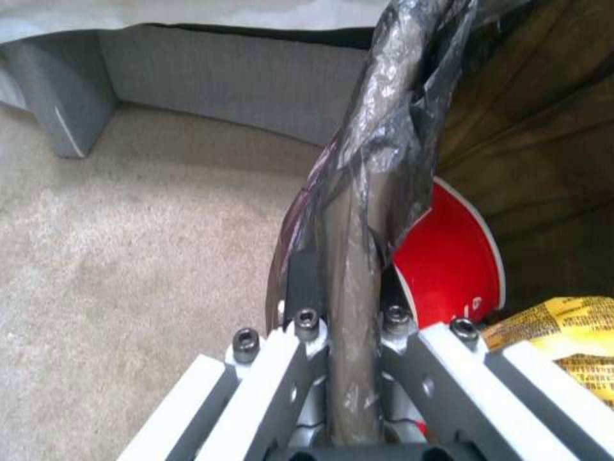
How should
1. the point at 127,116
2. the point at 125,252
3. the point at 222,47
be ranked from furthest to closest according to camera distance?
1. the point at 127,116
2. the point at 222,47
3. the point at 125,252

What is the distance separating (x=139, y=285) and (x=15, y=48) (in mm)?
323

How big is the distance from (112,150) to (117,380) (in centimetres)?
36.2

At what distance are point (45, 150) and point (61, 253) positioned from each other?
21.2 centimetres

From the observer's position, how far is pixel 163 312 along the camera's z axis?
0.446 m

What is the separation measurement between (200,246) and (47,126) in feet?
1.066

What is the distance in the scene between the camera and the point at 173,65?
0.605 metres

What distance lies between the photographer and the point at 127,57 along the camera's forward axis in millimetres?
606

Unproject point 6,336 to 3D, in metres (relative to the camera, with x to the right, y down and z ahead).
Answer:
(-0.404, 0.104, 0.412)

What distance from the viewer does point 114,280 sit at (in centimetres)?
46.5

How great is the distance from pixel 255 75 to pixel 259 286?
30.8 centimetres

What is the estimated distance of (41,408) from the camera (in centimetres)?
37.2

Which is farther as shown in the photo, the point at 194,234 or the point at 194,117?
the point at 194,117

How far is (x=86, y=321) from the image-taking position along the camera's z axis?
0.430m

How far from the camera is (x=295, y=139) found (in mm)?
655

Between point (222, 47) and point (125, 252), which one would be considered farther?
point (222, 47)

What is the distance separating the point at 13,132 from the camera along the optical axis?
0.602 metres

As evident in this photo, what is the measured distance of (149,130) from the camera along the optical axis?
0.640 metres

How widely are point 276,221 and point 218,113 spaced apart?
0.245 meters

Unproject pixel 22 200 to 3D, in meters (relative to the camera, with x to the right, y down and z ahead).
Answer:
(-0.488, -0.042, 0.525)

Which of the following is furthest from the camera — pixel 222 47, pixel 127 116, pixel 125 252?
pixel 127 116

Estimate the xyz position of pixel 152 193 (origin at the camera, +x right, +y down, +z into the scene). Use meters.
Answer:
(-0.278, -0.054, 0.557)

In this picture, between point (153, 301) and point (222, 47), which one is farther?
point (222, 47)
